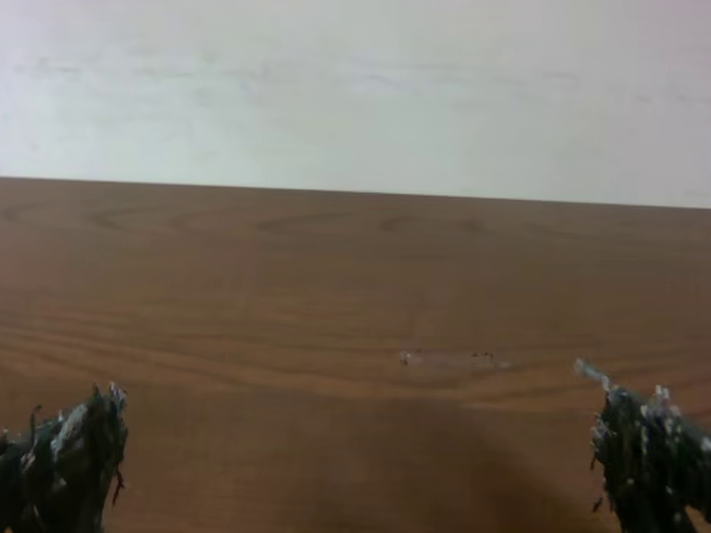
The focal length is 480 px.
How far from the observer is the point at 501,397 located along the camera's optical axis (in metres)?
0.327

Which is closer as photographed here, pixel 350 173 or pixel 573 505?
pixel 573 505

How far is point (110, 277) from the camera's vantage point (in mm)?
438

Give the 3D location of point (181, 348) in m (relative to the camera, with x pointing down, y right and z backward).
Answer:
(0.062, -0.131, -0.360)

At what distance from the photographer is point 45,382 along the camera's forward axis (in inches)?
12.89

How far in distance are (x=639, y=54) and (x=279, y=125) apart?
0.407m

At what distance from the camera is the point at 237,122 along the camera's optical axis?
0.583m

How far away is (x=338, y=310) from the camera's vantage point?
40.5 cm

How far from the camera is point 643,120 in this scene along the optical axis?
1.801ft

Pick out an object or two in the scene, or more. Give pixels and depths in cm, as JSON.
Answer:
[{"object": "pale wall", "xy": [353, 89], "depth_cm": 55.4}]

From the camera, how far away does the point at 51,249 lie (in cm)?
47.7

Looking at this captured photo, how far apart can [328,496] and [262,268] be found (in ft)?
0.790

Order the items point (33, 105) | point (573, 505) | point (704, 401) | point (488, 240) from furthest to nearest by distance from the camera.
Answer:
point (33, 105)
point (488, 240)
point (704, 401)
point (573, 505)

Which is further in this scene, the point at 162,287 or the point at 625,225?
the point at 625,225

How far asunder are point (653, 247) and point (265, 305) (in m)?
0.404

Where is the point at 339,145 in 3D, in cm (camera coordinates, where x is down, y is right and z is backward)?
(-14.8, -1.9, -58.9)

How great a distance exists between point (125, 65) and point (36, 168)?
204 mm

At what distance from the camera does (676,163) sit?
0.571 meters
